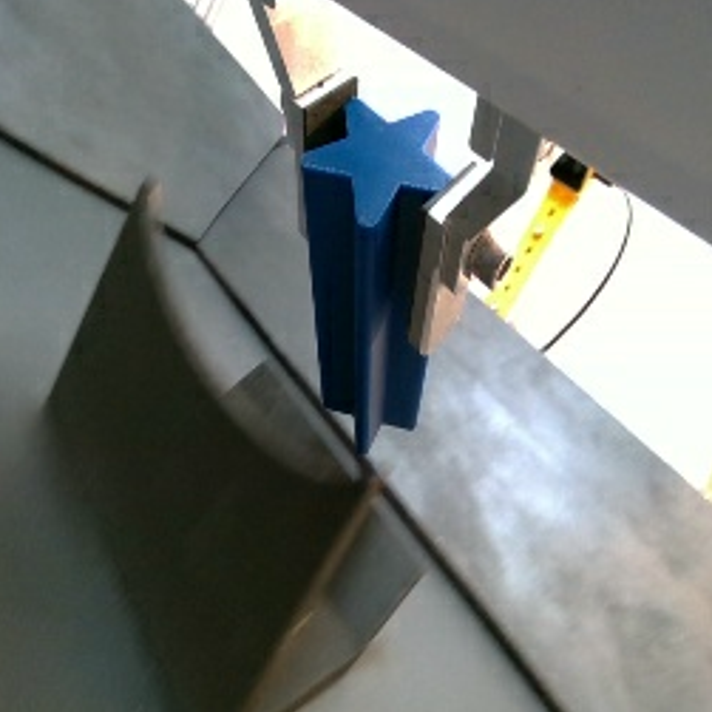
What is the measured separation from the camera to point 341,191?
0.405ft

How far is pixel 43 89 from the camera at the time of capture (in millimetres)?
348

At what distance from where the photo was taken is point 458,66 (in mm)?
80

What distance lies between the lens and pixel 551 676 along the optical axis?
274 millimetres

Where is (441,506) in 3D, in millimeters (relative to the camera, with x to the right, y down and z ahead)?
(63, 84, 330)

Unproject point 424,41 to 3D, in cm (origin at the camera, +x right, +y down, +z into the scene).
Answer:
(1.3, -4.4, 8.3)

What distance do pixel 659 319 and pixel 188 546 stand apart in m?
0.953

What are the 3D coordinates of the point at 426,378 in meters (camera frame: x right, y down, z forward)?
(0.063, 0.015, 0.395)

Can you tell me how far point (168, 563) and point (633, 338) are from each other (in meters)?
0.941

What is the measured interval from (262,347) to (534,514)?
0.249 metres

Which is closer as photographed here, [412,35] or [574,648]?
[412,35]

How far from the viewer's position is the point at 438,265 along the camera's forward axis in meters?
0.109

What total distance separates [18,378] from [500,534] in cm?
29.5

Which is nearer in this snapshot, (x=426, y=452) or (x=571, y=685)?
(x=571, y=685)

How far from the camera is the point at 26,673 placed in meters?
0.100

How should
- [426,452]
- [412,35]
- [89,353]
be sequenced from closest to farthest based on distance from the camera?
[412,35], [89,353], [426,452]

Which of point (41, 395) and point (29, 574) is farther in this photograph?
point (41, 395)

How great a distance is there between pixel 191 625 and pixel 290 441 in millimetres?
107

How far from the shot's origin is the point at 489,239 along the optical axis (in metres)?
0.103

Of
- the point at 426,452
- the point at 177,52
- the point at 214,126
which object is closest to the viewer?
the point at 426,452

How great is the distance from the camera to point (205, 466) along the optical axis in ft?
0.405

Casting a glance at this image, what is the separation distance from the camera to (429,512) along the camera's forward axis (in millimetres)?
327

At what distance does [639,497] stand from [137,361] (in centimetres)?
36.7
